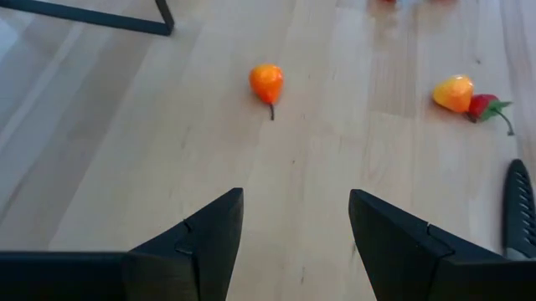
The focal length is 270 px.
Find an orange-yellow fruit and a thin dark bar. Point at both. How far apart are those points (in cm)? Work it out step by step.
Orange-yellow fruit: pixel (453, 91), depth ≈ 24.2 cm
Thin dark bar: pixel (123, 22), depth ≈ 30.0 cm
Gap in the image plane ≈ 34.1 cm
Depth gap = 30.0 − 24.2 = 5.8 cm
Straight-line distance = √(gap in the image plane² + depth gap²) = √(34.1² + 5.8²) = 34.6 cm
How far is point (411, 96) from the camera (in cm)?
26.8
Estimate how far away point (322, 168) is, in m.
0.239
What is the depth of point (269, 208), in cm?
22.6
